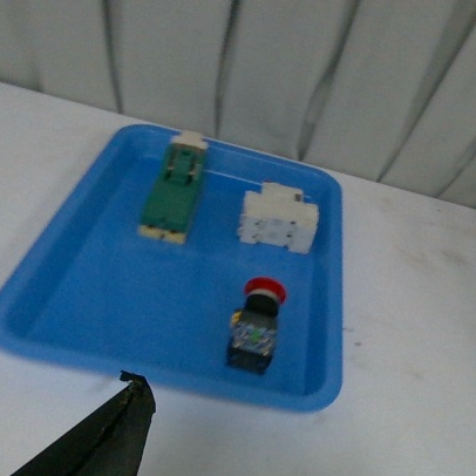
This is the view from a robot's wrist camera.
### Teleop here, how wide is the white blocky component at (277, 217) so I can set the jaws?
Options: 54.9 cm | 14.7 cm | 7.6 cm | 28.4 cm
7.6 cm

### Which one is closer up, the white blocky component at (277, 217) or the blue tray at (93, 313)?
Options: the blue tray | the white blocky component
the blue tray

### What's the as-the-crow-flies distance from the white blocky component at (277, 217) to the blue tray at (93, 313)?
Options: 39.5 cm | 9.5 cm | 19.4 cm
19.4 cm

